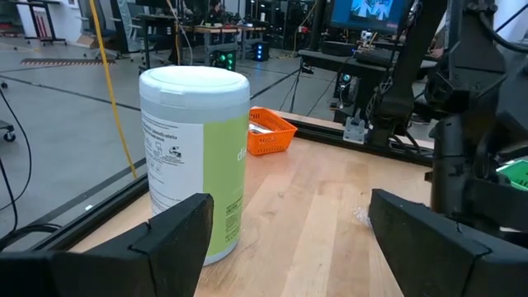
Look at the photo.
[request] Distance of the tall canister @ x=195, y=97 from the lens (centimetres)?
[reply] Around 22.5 cm.
[request] does the gripper need to shift right to line up with the tall canister
[reply] no
[request] up or down in the cam view to aim at the tall canister
[reply] It's up.
